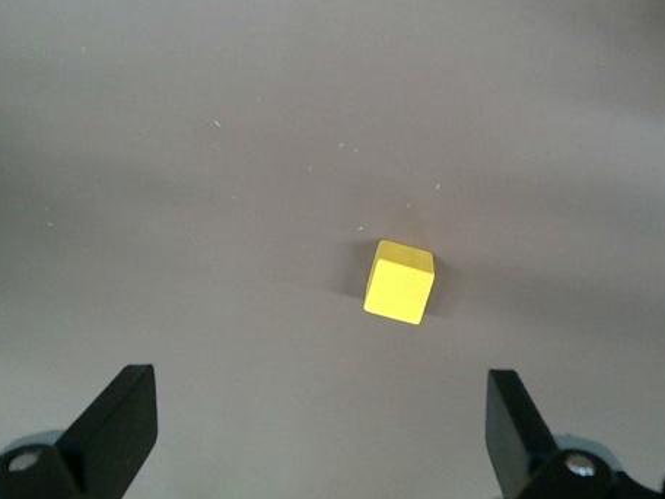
The left-right offset of the block with respect to the end effector is 4.2 cm right.
Looking down the gripper's axis, the fingertips are behind the block by 29.7 cm.
